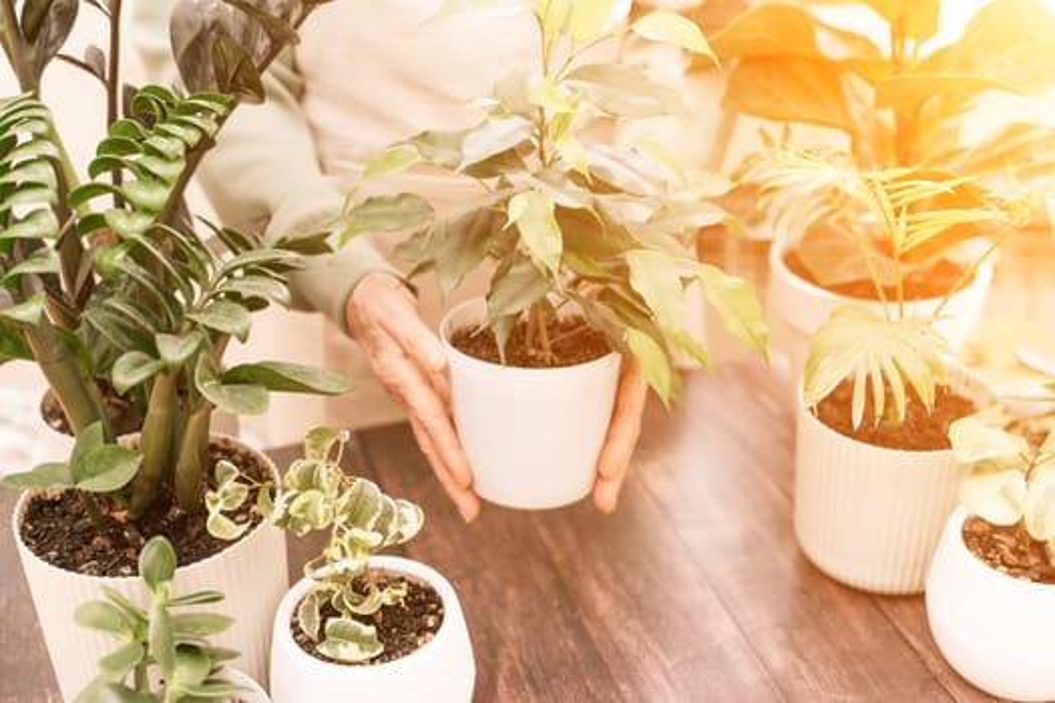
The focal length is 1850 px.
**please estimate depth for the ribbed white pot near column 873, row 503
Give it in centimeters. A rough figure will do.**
128 centimeters.

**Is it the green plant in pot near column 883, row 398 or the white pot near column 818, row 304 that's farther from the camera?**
The white pot.

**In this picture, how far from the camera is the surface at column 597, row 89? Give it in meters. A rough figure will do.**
1.17 meters.

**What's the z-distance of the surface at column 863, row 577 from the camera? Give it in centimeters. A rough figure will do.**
132 centimeters.

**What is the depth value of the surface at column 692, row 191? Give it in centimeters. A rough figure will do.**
125 centimeters.

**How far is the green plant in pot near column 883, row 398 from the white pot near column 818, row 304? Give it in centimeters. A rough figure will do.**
22 centimeters.

